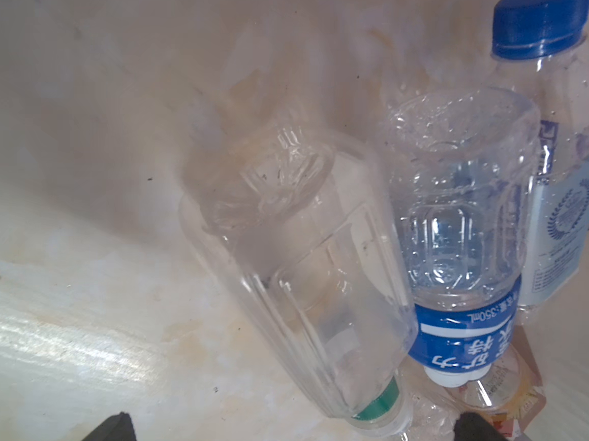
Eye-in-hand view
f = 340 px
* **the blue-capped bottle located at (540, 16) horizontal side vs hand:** right
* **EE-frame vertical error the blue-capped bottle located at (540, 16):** up 101 millimeters
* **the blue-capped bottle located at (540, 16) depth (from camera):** 131 millimeters
